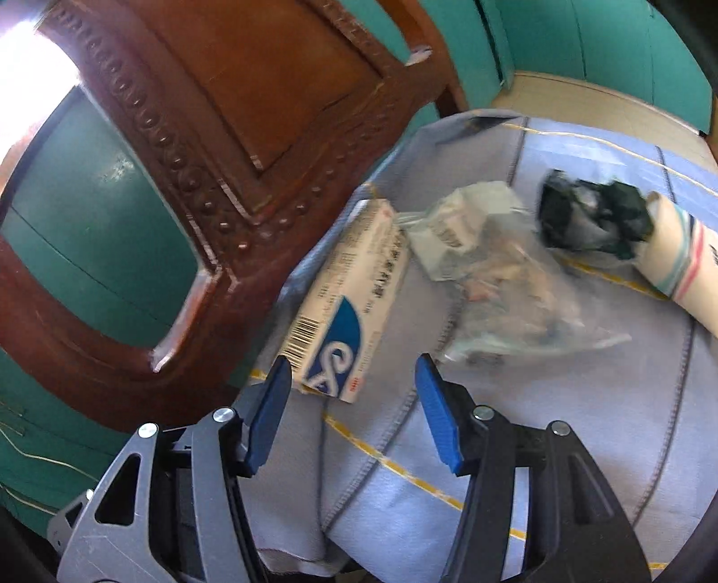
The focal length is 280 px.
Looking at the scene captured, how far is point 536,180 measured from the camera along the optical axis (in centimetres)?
18.1

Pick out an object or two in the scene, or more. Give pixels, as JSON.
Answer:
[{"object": "paper cup", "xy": [687, 274]}, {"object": "table", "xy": [607, 405]}, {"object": "crumpled black wrapper", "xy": [593, 220]}]

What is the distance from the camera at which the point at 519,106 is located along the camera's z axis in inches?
33.64

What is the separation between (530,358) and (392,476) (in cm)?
10.1

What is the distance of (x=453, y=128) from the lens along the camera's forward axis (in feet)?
0.748

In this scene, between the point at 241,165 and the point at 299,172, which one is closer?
the point at 241,165

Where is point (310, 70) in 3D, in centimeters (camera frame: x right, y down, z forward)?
(-2.6, -12.8, 12.2)

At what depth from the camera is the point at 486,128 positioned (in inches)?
9.19

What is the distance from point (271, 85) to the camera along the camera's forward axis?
0.110 m

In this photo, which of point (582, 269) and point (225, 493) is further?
point (582, 269)

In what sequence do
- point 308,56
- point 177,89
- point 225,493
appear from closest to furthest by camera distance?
point 225,493 → point 177,89 → point 308,56

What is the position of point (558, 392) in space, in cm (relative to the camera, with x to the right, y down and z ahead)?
(10.8, 5.5, 11.1)

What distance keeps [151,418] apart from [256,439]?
0.082 metres

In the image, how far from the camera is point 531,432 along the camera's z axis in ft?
0.212

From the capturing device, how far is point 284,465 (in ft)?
0.485

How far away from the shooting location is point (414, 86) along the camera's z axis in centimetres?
17.2

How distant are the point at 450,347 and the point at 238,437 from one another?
0.125m

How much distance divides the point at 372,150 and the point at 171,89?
12.5cm
